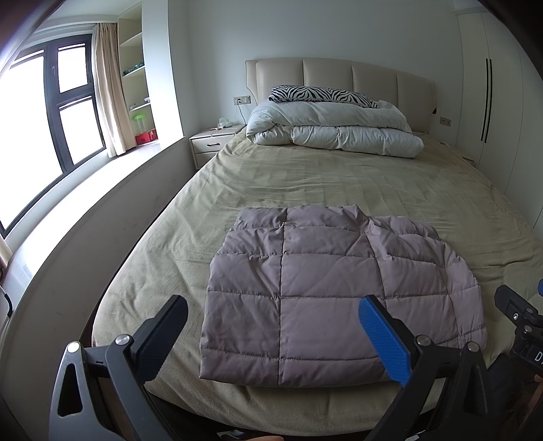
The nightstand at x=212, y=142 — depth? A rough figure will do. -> Looks like 66 inches.
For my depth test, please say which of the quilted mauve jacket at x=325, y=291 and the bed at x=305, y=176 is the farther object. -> I think the bed.
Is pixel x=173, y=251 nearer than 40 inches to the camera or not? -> yes
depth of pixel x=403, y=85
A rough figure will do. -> Roughly 48 inches from the viewpoint.
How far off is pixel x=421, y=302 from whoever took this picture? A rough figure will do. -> Somewhere near 9 inches.
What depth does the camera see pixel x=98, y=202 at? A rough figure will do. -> Close to 33 inches.
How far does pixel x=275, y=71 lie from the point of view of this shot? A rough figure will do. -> I'd estimate 54 inches.
